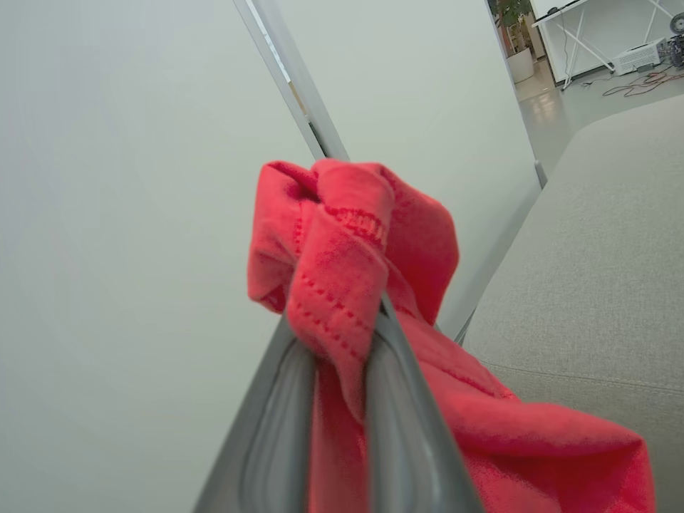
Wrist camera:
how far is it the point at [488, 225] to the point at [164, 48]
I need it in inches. 38.8 in.
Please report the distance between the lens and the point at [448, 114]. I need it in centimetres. 100.0 cm.
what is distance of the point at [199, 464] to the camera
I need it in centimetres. 50.4 cm.
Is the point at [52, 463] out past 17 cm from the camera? Yes.
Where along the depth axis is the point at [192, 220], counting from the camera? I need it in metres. 0.520 m.
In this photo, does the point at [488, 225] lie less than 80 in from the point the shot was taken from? Yes.
